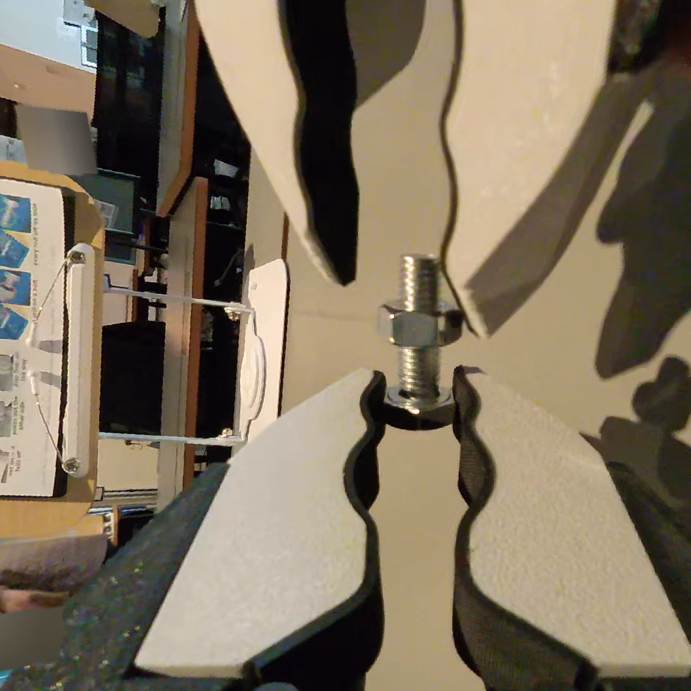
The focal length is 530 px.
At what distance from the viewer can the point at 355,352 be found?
344 millimetres

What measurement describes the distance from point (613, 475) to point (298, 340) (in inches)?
14.84

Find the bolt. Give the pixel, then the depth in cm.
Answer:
[419,330], 11.1 cm

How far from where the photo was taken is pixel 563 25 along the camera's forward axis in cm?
6.8

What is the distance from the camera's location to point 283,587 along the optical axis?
7.1cm

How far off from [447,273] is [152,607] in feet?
0.232

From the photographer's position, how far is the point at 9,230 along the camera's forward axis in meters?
0.533

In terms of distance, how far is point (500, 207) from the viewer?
8.4cm

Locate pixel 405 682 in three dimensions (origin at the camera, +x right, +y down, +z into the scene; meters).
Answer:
(0.030, 0.173, 0.245)

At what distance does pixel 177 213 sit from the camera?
6.988 feet

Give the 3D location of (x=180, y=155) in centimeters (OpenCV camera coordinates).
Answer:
(-45.1, -52.1, 169.7)

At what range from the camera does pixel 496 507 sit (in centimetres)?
8.1

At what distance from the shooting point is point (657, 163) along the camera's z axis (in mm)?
153

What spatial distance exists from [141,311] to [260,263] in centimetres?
399.6
